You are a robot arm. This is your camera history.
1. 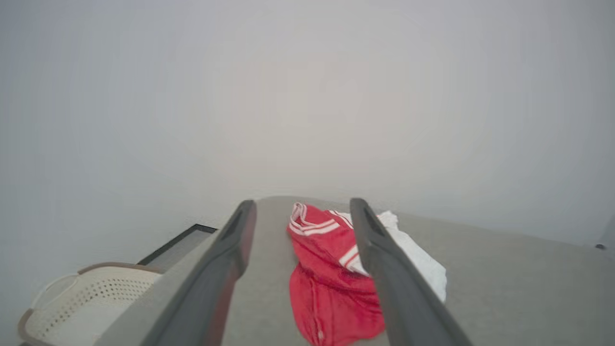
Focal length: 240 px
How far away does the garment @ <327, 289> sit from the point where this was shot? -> ~11.1 inches
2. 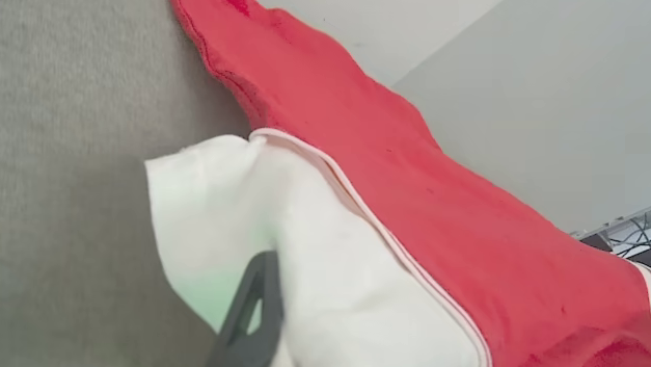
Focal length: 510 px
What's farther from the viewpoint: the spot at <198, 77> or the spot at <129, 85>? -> the spot at <198, 77>
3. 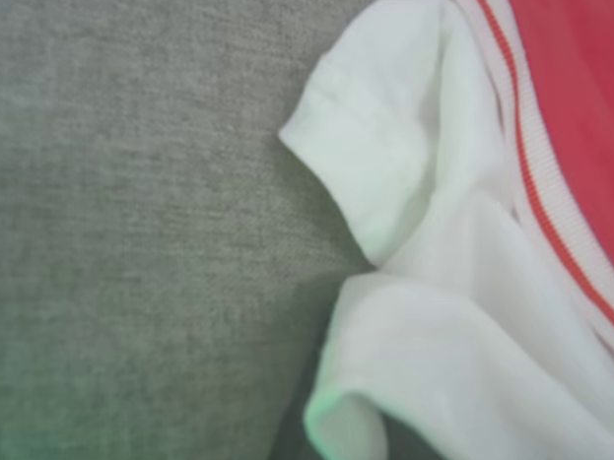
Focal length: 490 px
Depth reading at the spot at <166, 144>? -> ~3.4 inches
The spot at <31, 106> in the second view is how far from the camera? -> ~8.1 inches
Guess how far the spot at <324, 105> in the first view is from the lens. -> ~25.8 inches
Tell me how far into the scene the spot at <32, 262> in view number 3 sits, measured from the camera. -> ~2.9 inches
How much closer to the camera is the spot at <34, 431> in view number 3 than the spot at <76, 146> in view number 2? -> 5.6 inches
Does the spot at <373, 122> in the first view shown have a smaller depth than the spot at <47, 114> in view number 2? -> no
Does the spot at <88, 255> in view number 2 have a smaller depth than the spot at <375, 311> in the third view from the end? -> yes
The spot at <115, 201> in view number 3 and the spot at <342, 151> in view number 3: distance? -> ~1.5 inches
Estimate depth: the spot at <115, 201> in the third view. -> ~3.2 inches
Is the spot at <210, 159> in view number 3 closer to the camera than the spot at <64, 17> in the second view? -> yes
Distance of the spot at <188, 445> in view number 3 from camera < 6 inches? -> yes
